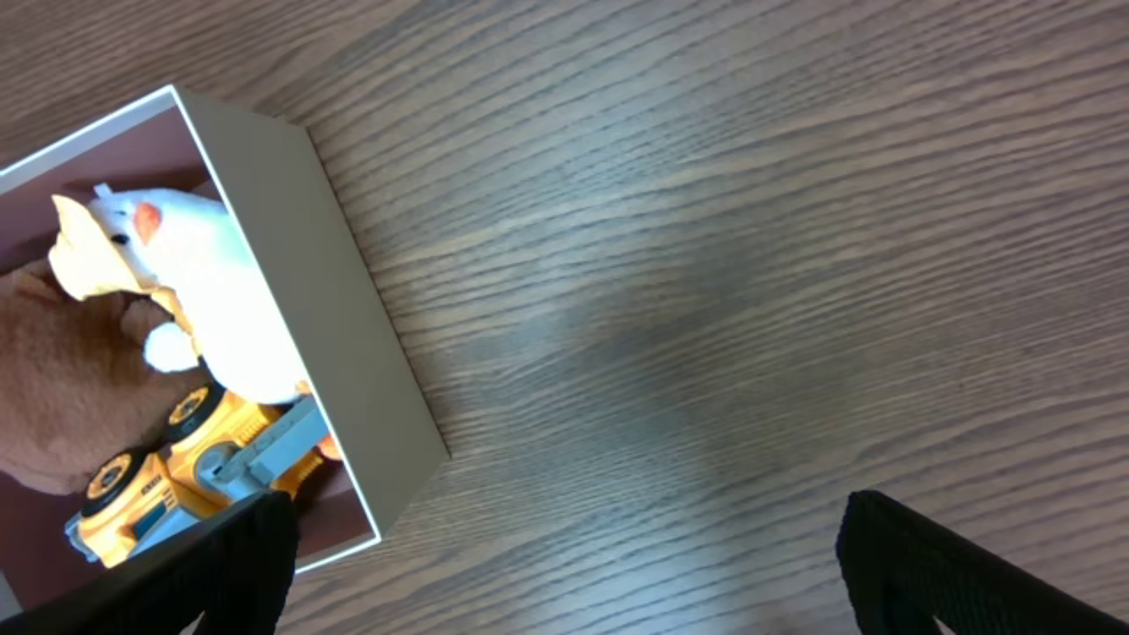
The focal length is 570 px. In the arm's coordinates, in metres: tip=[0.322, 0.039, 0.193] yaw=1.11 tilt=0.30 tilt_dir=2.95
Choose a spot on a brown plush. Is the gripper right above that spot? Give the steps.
Brown plush: pixel (89, 403)
Where the gripper would land: (594, 330)
Gap right in the picture ≈ -0.223 m
Gap up in the picture ≈ -0.026 m
Picture right, in the arm's axes = (cos(yaw), sin(yaw)) = (cos(1.11), sin(1.11)) = (0.445, 0.896)
Picture up, in the arm's axes = (-sin(yaw), cos(yaw)) = (-0.896, 0.445)
Move = gap right · picture right + gap up · picture up = -0.223 · (0.445, 0.896) + (-0.026) · (-0.896, 0.445) = (-0.076, -0.211) m
Target = tip + move = (0.322, 0.039) + (-0.076, -0.211) = (0.246, -0.172) m
Distance to move = √((-0.076)² + (-0.211)²) = 0.224 m
Lined up (within 0.02 m)? 0.224 ≥ 0.02, so no
